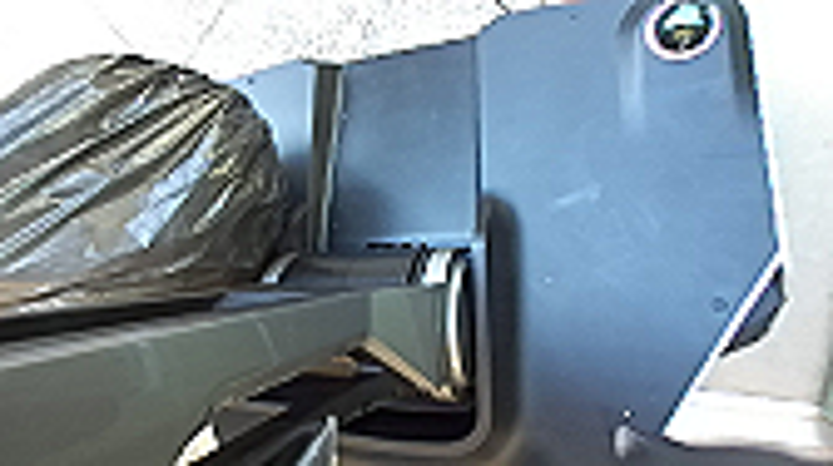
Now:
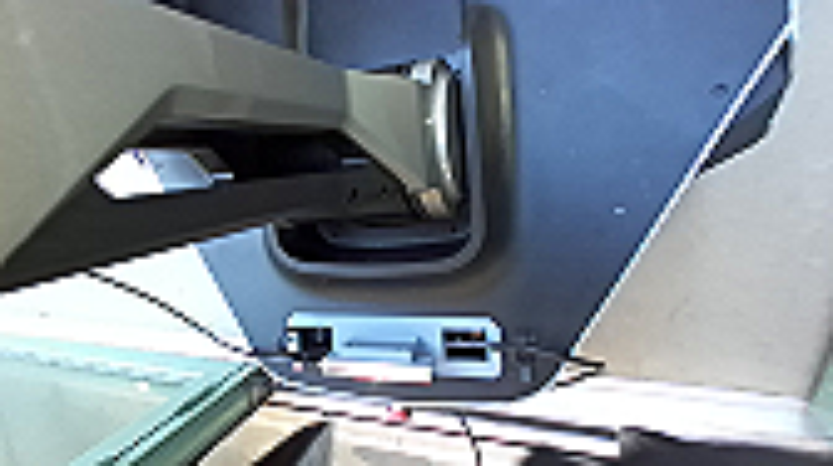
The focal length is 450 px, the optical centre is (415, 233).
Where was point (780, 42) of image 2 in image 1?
[774, 267]
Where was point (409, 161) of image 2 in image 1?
[421, 364]
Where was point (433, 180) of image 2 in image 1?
[443, 375]
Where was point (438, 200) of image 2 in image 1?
[448, 394]
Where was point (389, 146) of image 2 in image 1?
[403, 353]
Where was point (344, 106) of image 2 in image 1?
[366, 325]
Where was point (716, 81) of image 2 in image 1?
[715, 295]
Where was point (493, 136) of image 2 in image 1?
[502, 322]
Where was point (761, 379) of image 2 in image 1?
out of view
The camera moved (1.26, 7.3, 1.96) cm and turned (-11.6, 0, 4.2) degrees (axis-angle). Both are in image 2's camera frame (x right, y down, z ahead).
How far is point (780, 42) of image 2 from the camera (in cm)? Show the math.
In image 1: (774, 267)
Lens distortion: small
With the camera's turn undone = (774, 267) rotated by (11.6, 0, -4.2) degrees = (776, 149)
Parallax in y = 149 - 42 = 107 px
Pixels from centre = 149 - 233 = -84 px
Depth = (focal length · move down - pixels from centre · move ahead) / parallax = (450 · 7.3 - (-84) · 1.96) / 107 = (3285 - (-164.64)) / 107 = 3449.64 / 107 = 32.2 cm
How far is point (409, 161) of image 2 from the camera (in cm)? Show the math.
In image 1: (421, 364)
Lens distortion: small
With the camera's turn undone = (421, 364) rotated by (11.6, 0, -4.2) degrees = (427, 269)
Parallax in y = 269 - 161 = 108 px
Pixels from centre = 269 - 233 = 36 px
Depth = (focal length · move down - pixels from centre · move ahead) / parallax = (450 · 7.3 - 36 · 1.96) / 108 = (3285 - 70.56) / 108 = 3214.44 / 108 = 29.8 cm
